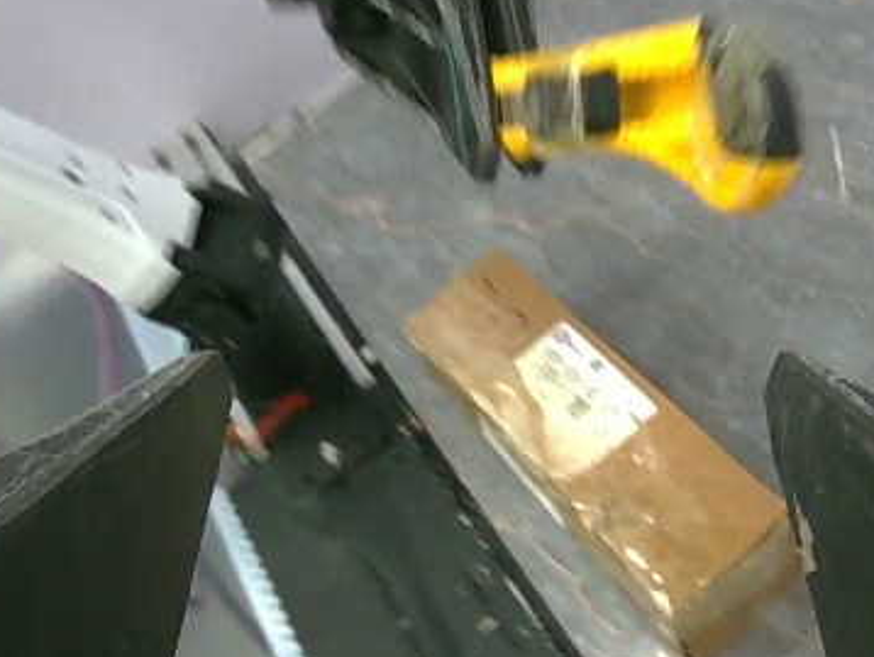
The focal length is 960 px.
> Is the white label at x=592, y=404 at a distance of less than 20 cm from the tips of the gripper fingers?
no
